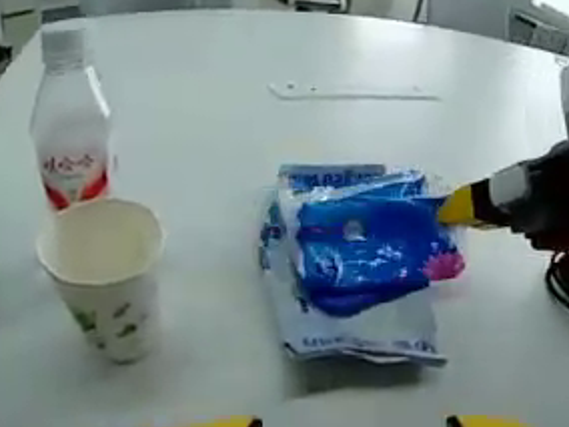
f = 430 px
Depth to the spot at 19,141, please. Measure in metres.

The camera is 0.425 metres from the spot at 19,141.

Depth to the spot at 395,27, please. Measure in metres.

The camera is 1.104 metres from the spot at 395,27.

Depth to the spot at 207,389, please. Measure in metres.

The camera is 0.230 metres from the spot at 207,389.

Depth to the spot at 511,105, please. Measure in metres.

The camera is 0.710 metres from the spot at 511,105.

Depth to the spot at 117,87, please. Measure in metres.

The camera is 0.557 metres from the spot at 117,87.

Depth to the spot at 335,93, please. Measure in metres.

The camera is 0.605 metres from the spot at 335,93.

